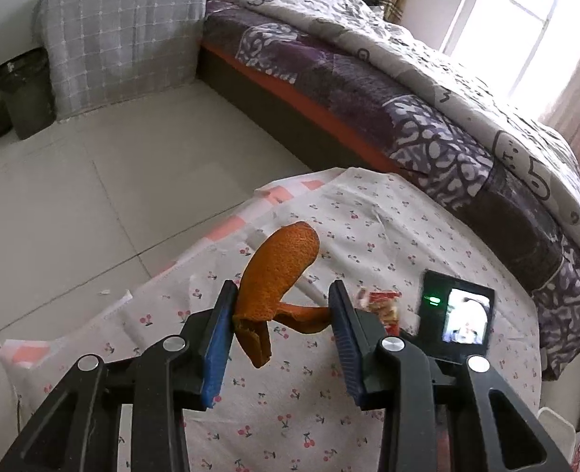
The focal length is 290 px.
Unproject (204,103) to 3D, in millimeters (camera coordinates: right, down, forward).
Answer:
(-341, -521, 1046)

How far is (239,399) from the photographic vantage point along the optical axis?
266 millimetres

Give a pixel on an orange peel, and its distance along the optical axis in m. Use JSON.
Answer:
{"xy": [278, 270], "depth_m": 0.112}

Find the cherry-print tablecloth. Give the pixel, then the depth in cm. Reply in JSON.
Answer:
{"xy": [333, 406], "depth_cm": 28.3}

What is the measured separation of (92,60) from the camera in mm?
717

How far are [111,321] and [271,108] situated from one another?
0.83 metres

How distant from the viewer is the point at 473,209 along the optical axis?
1.798ft

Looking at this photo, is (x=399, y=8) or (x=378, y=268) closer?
(x=378, y=268)

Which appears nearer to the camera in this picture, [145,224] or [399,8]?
[145,224]

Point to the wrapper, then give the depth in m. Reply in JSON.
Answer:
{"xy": [383, 305], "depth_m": 0.335}

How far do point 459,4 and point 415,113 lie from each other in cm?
220.8

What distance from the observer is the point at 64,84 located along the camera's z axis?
2.301ft

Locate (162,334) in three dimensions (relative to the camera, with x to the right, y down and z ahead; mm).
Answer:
(-137, 108, 282)

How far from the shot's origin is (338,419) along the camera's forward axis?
0.28 meters

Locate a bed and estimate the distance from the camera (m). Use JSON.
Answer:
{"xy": [428, 87], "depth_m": 0.665}

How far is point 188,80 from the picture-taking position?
3.592 feet

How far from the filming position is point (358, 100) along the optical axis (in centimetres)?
65.2

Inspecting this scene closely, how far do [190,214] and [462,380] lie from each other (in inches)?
28.93

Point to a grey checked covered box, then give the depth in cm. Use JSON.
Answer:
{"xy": [124, 34], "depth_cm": 73.4}

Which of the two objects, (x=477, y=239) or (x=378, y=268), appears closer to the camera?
(x=378, y=268)

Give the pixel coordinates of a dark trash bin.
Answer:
(24, 94)

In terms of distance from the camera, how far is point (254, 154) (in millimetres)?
935

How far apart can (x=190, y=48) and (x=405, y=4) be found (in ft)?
7.13
